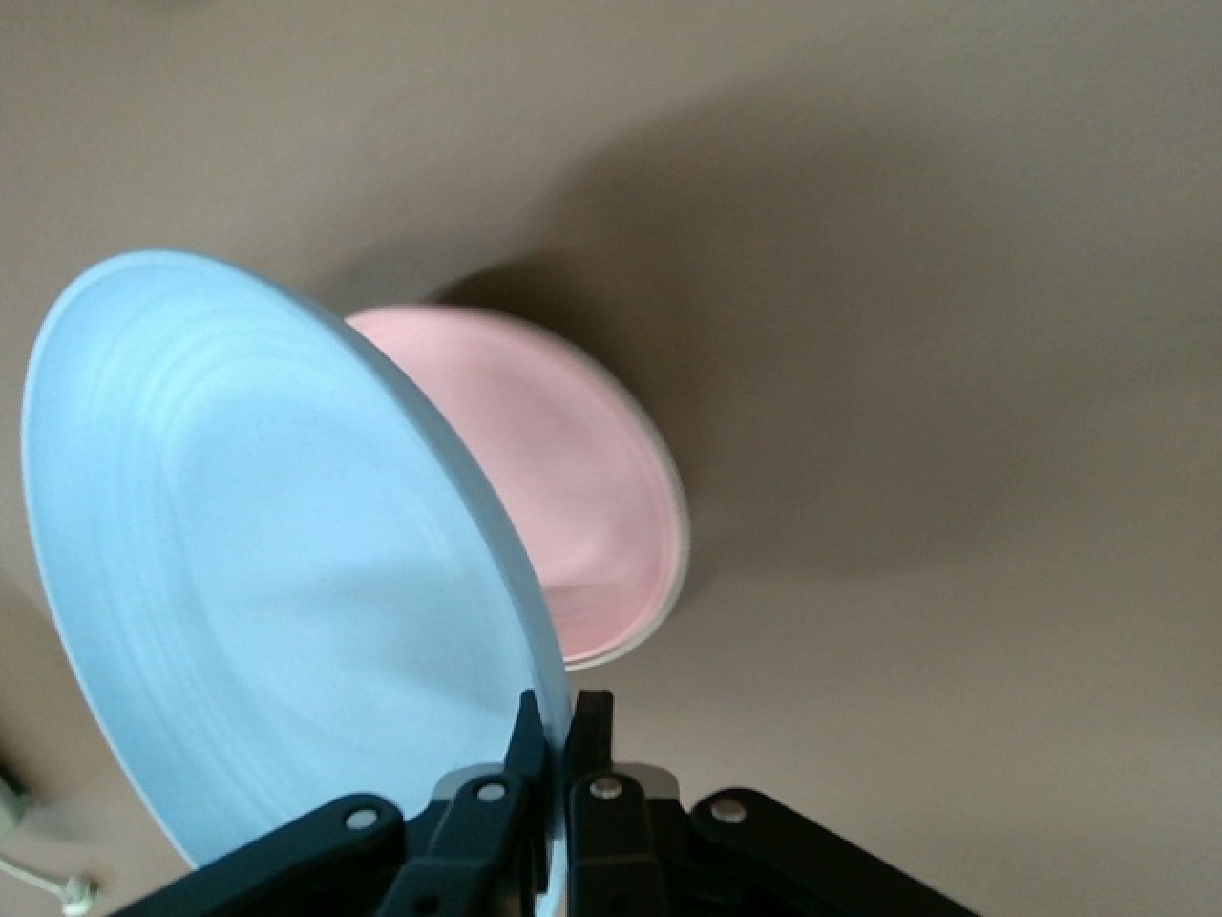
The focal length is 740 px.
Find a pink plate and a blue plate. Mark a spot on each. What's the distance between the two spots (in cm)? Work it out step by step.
Pink plate: pixel (569, 453), depth ≈ 31.5 cm
Blue plate: pixel (294, 593), depth ≈ 20.7 cm
Gap in the image plane ≈ 8.1 cm
Depth gap = 31.5 - 20.7 = 10.8 cm
Total distance = √(gap in the image plane² + depth gap²) = √(8.1² + 10.8²) = 13.5 cm
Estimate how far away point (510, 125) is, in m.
0.281
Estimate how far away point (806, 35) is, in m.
0.239
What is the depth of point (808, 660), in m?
0.352
